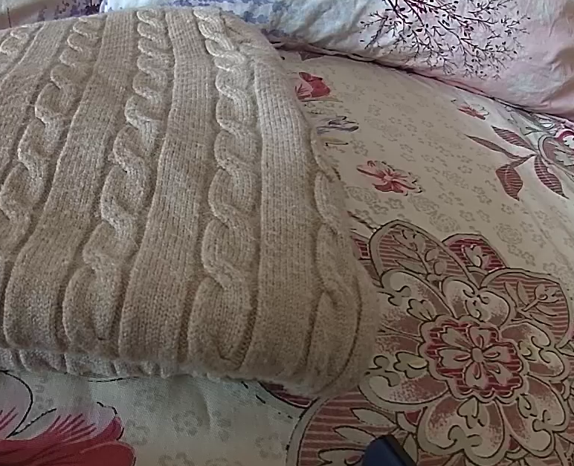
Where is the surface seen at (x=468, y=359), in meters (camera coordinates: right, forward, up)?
(0.065, 0.147, -0.040)

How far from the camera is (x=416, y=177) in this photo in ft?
0.709

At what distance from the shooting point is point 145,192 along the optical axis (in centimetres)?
11.6

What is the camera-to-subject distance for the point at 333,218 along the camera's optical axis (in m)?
0.127

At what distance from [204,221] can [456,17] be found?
25.4 centimetres

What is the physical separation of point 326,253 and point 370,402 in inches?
1.89

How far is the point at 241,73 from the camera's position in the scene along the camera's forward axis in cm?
16.8

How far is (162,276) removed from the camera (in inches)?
4.00

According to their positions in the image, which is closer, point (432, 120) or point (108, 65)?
point (108, 65)

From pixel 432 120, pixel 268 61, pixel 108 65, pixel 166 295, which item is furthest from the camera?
pixel 432 120

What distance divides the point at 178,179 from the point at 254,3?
20.1 cm

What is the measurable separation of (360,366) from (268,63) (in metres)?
0.124

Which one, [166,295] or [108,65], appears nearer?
[166,295]

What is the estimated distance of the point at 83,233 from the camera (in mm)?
104

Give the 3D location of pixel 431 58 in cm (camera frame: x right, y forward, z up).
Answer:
(10.5, 29.2, 12.2)

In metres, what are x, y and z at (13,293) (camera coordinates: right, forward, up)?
(-0.062, 0.090, -0.013)

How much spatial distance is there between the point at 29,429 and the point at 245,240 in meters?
0.079

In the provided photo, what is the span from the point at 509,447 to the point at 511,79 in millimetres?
266

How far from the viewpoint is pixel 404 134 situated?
24.4cm

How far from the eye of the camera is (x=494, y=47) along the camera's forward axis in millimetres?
280

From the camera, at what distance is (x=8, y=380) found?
0.363 feet

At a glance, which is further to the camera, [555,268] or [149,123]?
[555,268]

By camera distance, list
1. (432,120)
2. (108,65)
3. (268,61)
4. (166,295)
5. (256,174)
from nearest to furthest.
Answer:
(166,295)
(256,174)
(108,65)
(268,61)
(432,120)
